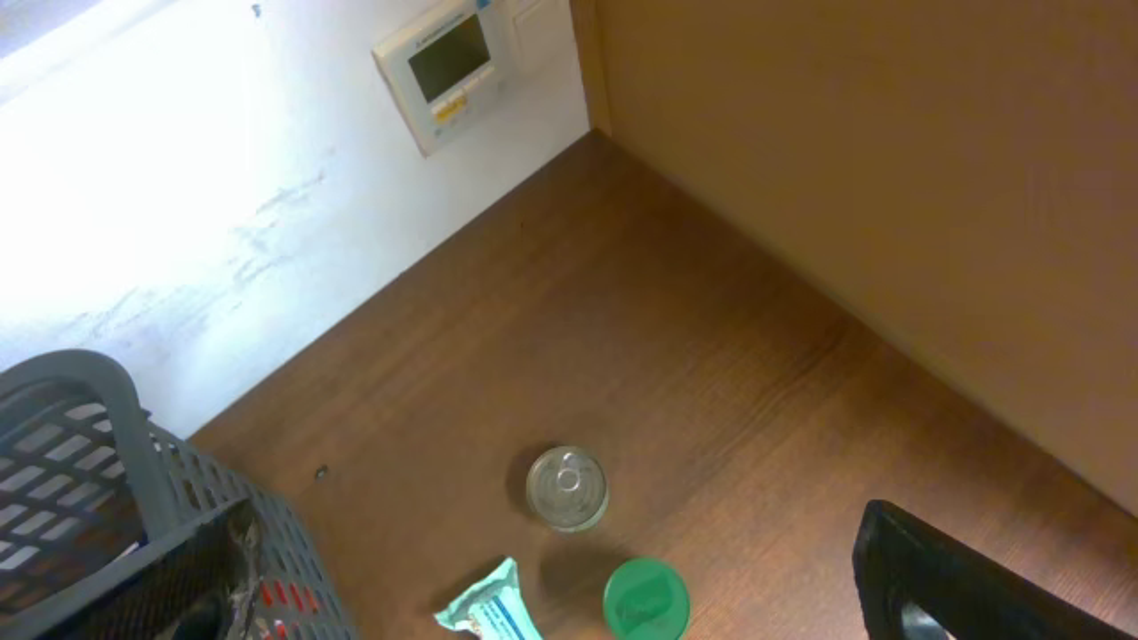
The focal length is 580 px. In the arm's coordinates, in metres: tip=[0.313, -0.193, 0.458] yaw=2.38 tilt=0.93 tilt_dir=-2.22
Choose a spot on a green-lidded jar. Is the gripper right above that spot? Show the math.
Green-lidded jar: at (646, 589)
Where the gripper would land: (636, 607)
Gap right in the picture ≈ 0.008 m
Gap up in the picture ≈ 0.012 m
Picture right, in the arm's axes = (cos(yaw), sin(yaw)) = (cos(2.38), sin(2.38)) = (-0.724, 0.690)
Picture up, in the arm's axes = (-sin(yaw), cos(yaw)) = (-0.690, -0.724)
Move = gap right * picture right + gap up * picture up = 0.008 * (-0.724, 0.690) + 0.012 * (-0.690, -0.724) = (-0.014, -0.003) m
New position = tip + move = (0.313, -0.193) + (-0.014, -0.003) = (0.299, -0.196) m
Distance to move = sqrt((-0.014)^2 + (-0.003)^2) = 0.014 m
Lined up (within 0.02 m)? 0.014 < 0.02, so yes
